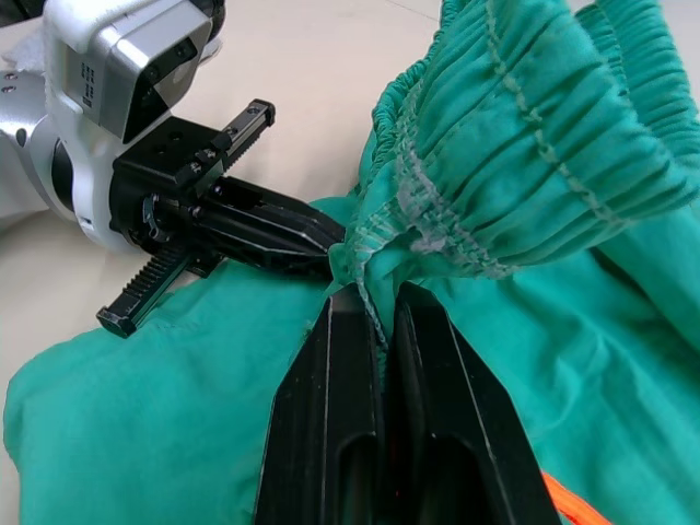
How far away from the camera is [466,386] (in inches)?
2.53

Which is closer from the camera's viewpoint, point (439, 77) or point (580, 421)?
point (439, 77)

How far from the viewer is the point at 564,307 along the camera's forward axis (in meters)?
0.16

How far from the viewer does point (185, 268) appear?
18.7cm

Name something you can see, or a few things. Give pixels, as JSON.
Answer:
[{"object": "orange-red drawstring", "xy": [558, 498]}]

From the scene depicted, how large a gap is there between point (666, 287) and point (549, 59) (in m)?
0.13

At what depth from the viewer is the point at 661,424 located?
5.23 inches

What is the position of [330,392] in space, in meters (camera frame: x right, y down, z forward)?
(-0.003, 0.020, 0.062)

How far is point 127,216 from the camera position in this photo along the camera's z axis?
0.17 meters

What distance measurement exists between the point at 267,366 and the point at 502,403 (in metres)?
0.11

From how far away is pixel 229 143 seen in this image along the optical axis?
182 millimetres

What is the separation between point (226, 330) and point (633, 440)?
0.14 meters

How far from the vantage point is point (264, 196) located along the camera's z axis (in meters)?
0.19

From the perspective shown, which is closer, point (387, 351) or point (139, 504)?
point (387, 351)

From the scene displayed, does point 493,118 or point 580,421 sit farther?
point 580,421

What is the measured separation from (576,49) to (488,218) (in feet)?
0.08

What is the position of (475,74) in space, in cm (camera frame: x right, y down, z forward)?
(1.9, -2.8, 6.7)

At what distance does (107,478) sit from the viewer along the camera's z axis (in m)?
0.13
